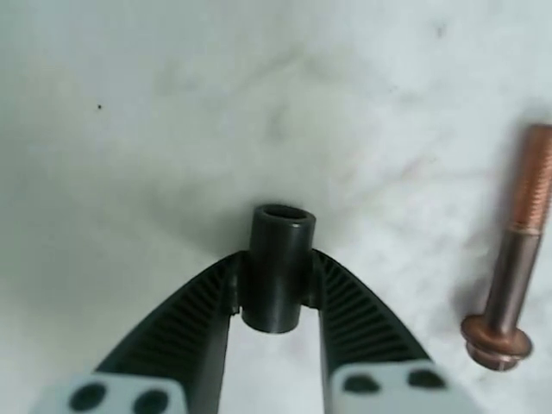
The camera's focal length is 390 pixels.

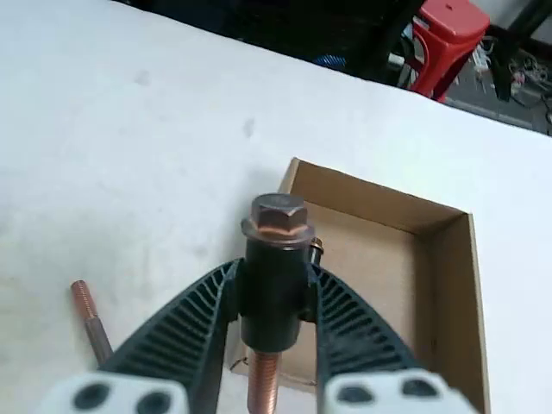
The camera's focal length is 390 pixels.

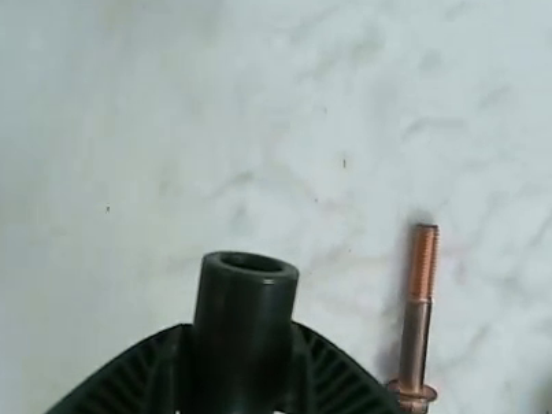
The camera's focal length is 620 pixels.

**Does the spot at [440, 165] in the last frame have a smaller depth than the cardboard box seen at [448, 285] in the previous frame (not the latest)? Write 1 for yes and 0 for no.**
1

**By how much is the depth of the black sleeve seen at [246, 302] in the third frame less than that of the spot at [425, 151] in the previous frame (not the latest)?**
28.8 centimeters

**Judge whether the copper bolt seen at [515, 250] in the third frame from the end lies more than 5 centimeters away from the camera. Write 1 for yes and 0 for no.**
1

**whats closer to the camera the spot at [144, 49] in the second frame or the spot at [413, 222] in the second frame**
the spot at [413, 222] in the second frame

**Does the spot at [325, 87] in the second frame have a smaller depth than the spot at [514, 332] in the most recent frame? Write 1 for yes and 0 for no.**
0

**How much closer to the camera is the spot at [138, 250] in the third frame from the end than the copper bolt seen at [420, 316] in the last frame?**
10.7 centimeters

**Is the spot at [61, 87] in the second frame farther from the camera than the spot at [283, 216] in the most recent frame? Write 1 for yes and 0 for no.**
1

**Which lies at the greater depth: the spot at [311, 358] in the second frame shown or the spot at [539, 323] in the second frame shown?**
the spot at [539, 323] in the second frame shown

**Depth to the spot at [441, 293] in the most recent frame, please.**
approximately 23.7 centimeters

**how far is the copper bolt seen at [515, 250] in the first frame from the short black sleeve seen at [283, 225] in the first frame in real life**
approximately 6.7 centimeters

